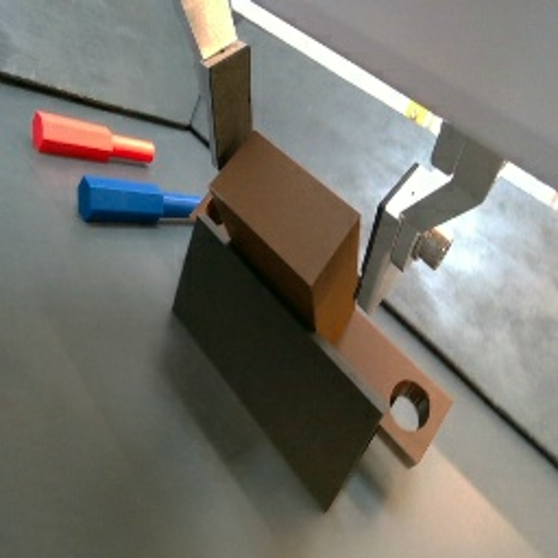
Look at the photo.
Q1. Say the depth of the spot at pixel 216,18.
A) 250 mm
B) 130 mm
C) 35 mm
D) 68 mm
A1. B

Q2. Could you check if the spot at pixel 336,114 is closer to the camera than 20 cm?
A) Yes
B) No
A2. B

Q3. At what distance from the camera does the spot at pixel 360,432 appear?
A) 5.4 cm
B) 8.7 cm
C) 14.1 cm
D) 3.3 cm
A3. C

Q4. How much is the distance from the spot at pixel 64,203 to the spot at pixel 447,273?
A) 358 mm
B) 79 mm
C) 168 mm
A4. A

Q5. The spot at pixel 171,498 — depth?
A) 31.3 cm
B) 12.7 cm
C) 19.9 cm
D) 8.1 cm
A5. B

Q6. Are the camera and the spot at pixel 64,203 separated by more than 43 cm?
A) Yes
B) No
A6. B

